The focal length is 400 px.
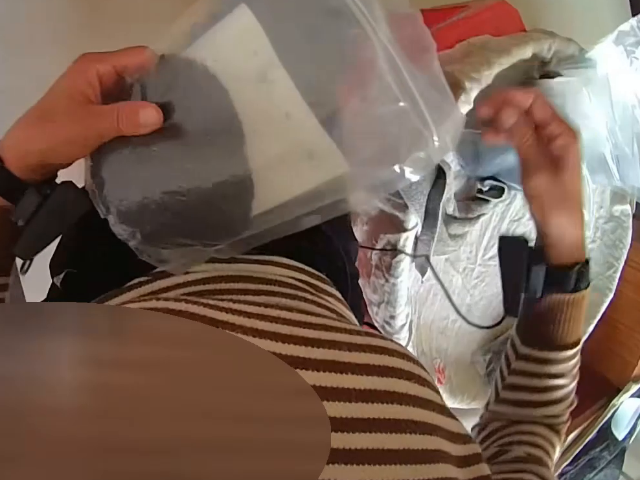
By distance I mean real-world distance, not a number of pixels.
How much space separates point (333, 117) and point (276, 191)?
72 mm

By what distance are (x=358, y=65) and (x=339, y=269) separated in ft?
0.799

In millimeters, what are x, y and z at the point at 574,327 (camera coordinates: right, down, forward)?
(238, 85, 306)

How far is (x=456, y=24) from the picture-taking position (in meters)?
0.555

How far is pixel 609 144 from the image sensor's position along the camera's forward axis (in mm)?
430

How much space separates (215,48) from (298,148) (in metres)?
0.090

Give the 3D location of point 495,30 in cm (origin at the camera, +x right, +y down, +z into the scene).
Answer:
(31.4, -33.2, 55.8)

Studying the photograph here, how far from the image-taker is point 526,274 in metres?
0.315

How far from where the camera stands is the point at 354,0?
19.7 centimetres

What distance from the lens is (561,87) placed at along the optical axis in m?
0.466

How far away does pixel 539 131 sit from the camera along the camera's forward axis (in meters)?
0.282

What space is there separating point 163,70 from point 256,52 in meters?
0.064

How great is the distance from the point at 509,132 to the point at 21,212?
1.257ft

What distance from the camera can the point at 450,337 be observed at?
0.721m

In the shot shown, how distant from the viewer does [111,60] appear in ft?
0.761

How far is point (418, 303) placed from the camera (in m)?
0.656

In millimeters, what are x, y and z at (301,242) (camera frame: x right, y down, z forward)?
(-18, 2, 403)
